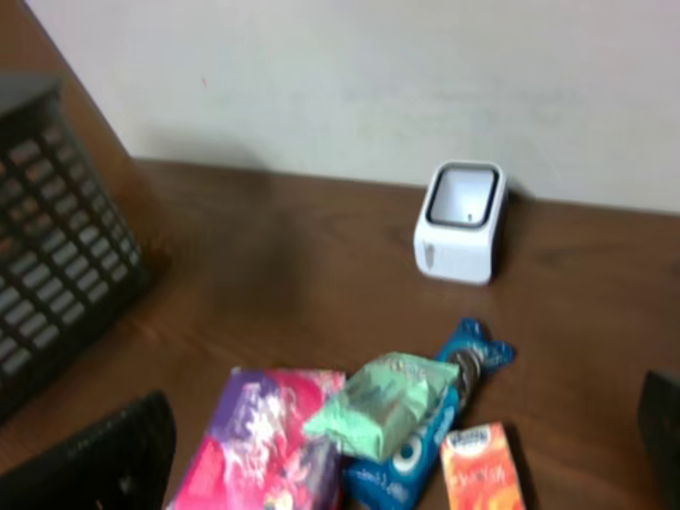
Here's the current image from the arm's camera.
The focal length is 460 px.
**Question:** To measure how far the packet at (479, 468) is from the gripper, holding the tape's zero end at the gripper, which way would the tape run as seen from the camera, left or right? Format: JSON
**Answer:** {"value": "right"}

**Question:** If the robot exchanged the positions of the packet at (479, 468) and the mint-green sachet at (369, 417), would the packet at (479, 468) appear on the left or right of the mint-green sachet at (369, 417)? Format: JSON
**Answer:** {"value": "left"}

